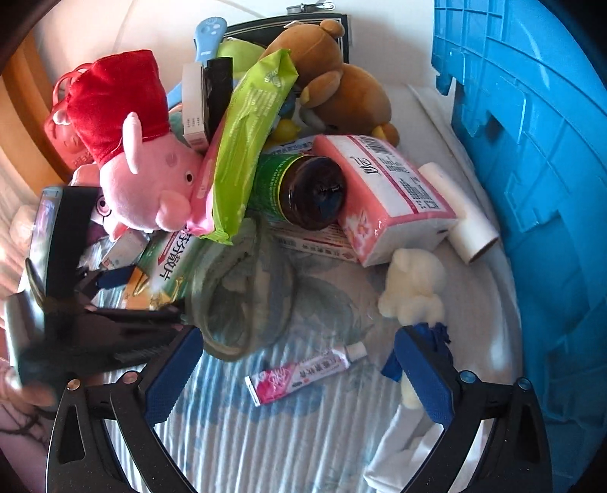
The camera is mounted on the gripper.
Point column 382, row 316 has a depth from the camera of 181 mm.
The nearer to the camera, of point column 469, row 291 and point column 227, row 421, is point column 227, row 421.
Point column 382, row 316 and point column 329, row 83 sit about 228 mm from each other.
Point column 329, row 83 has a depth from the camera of 188 mm.
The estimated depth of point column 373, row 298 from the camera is 189 mm.
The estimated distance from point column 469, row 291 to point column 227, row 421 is 240 mm.
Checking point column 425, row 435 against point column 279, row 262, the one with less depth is point column 425, row 435.
